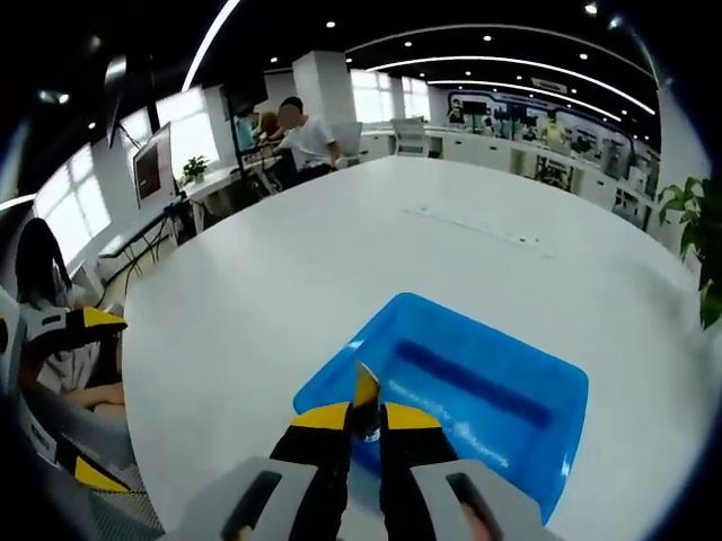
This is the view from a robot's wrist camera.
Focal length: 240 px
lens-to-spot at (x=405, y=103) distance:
4.57 meters
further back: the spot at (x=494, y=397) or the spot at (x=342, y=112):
the spot at (x=342, y=112)
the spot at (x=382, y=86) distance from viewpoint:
4.02 meters
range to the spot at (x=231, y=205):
2.26 meters
